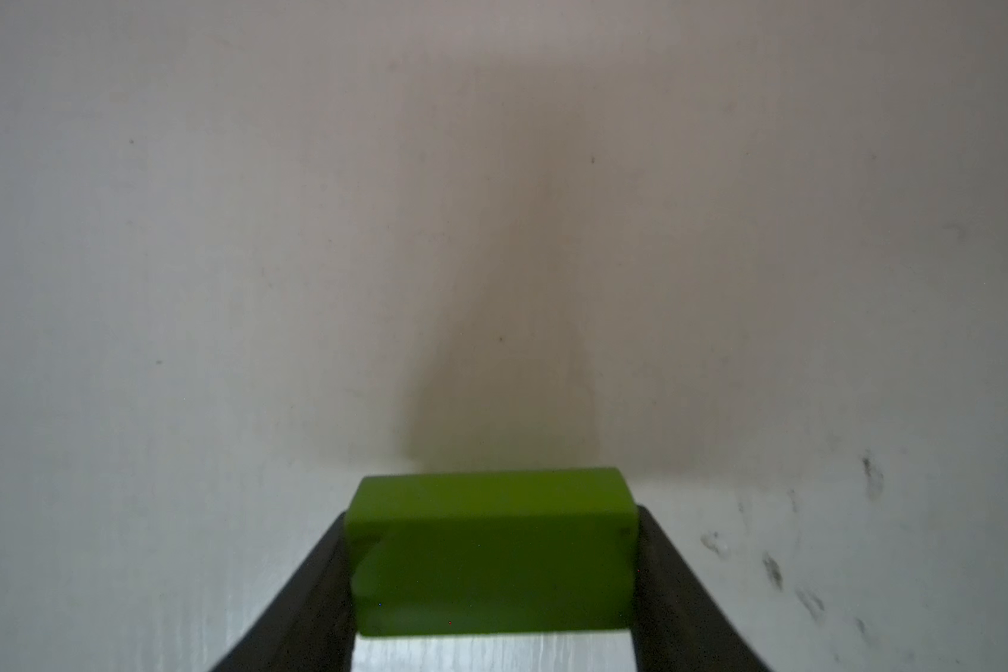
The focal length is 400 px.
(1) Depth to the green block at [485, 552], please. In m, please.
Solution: approx. 0.080 metres
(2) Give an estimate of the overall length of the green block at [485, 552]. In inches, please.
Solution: approx. 2.3 inches
